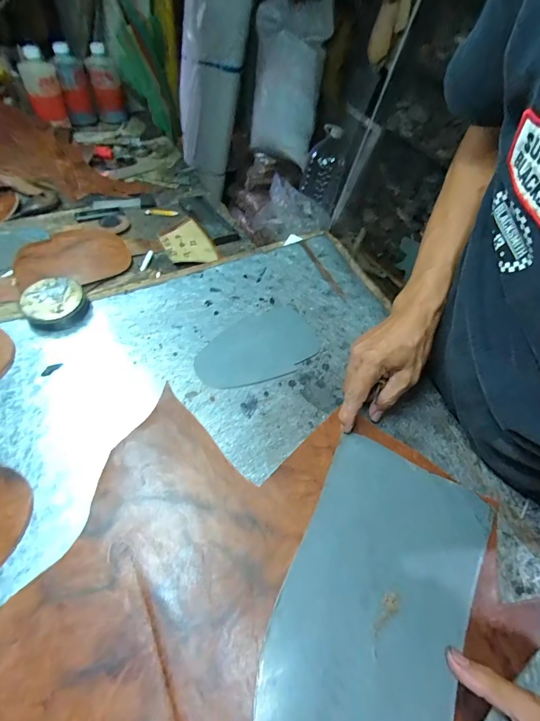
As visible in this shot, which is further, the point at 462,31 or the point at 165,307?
the point at 462,31

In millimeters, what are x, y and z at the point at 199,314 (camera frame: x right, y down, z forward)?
(-99, -65, 497)

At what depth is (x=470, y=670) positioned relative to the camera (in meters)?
0.279

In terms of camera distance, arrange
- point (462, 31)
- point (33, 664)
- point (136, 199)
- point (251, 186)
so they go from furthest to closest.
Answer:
point (251, 186) > point (462, 31) > point (136, 199) > point (33, 664)

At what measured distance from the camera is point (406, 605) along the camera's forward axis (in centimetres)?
31.1

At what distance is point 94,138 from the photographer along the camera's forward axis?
0.847m

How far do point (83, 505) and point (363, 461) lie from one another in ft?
0.937

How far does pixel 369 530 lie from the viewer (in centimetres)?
34.1

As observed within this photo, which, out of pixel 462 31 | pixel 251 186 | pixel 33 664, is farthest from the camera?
pixel 251 186

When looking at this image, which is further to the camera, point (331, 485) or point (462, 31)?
point (462, 31)

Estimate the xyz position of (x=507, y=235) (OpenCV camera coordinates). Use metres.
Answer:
(0.176, -0.093, 0.263)

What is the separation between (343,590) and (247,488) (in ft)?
0.404

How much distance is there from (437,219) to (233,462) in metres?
0.350

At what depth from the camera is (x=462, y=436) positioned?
0.413 m

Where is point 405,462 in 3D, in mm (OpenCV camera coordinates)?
(149, 113, 393)

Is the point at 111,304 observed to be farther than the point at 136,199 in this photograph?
No

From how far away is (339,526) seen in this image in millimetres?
341

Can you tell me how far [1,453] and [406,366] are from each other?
431mm

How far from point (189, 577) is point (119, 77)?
1.079 metres

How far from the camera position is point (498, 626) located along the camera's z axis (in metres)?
0.306

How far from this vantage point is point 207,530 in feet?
1.090

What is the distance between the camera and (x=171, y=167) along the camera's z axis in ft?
2.674

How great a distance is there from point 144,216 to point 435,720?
2.470ft
